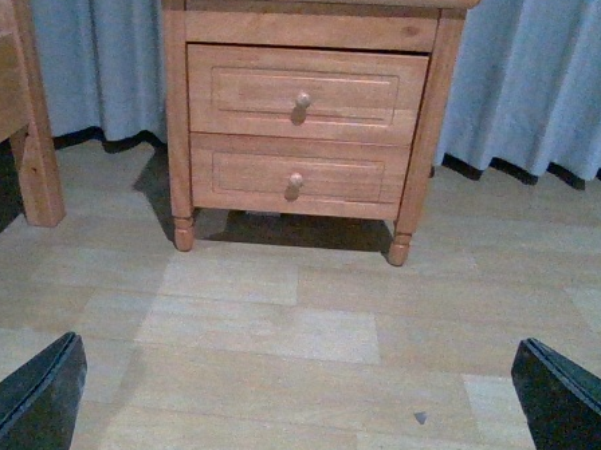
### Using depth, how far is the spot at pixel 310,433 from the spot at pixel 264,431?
~0.058 m

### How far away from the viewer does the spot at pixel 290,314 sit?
~0.893 m

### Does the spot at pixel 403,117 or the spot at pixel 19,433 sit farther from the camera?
the spot at pixel 403,117

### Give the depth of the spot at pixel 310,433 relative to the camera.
~0.679 m

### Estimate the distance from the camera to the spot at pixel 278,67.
~0.826 m

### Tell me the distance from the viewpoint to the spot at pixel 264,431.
~0.674 m

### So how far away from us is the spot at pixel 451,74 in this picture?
~0.829 m

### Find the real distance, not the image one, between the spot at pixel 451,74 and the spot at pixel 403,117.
~0.092 m

